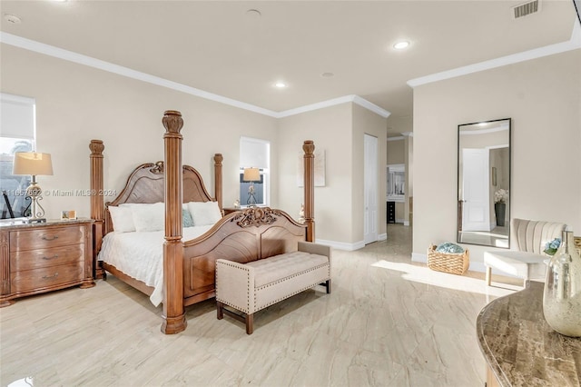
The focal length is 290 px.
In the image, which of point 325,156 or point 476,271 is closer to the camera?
point 476,271

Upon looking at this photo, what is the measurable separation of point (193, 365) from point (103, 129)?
357cm

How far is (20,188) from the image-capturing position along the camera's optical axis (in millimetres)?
3561

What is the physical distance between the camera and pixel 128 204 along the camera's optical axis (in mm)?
4141

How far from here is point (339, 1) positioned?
109 inches

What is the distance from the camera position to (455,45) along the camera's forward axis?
3609 millimetres

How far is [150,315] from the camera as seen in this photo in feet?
9.32

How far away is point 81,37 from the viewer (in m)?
3.43

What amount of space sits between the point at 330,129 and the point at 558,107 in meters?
3.42

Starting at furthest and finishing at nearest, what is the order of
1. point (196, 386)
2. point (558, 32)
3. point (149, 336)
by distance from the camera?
point (558, 32), point (149, 336), point (196, 386)

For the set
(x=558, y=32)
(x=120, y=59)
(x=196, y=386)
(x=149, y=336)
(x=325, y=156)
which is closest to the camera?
(x=196, y=386)

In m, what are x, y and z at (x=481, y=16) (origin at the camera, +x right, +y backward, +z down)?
(1.99, -3.01, -1.84)

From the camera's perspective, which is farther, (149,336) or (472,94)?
(472,94)

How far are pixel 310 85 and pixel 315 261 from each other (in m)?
3.19

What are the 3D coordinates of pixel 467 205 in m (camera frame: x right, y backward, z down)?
(2.63, -4.31, 0.18)

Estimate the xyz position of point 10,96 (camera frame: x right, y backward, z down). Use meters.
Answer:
(-3.31, -3.42, -1.14)

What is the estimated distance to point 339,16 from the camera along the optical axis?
118 inches

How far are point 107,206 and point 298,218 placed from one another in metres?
3.66

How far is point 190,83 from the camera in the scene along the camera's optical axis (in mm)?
4871

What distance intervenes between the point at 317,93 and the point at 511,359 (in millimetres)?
5142

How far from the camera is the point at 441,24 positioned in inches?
123

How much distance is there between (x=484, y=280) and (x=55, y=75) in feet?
20.4

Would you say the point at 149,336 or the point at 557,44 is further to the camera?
the point at 557,44
